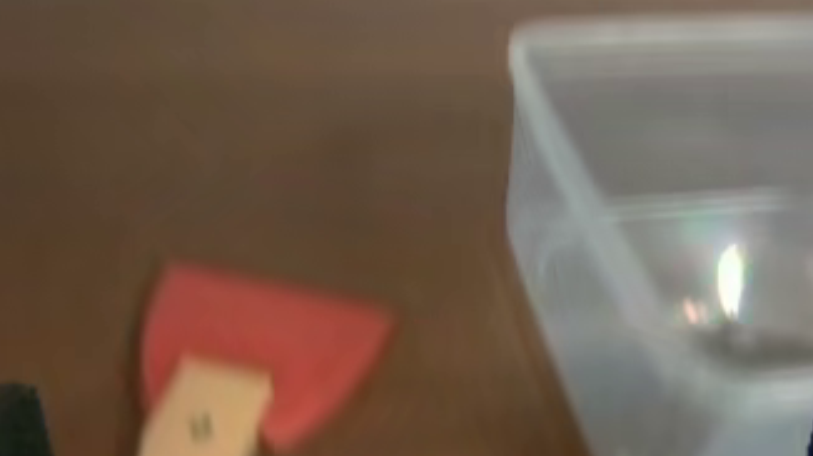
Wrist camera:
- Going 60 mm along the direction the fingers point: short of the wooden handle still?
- yep
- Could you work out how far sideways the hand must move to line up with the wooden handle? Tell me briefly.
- Close to 78 mm to the left.
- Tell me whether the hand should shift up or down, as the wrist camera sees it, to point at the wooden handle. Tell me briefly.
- Down, as the camera sees it.
